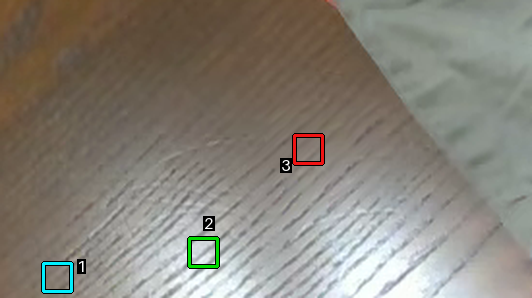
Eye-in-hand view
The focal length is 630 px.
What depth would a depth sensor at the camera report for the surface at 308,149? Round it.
About 23 cm
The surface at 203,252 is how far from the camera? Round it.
About 24 cm
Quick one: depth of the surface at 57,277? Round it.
About 23 cm
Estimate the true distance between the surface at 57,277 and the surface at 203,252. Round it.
About 5 cm
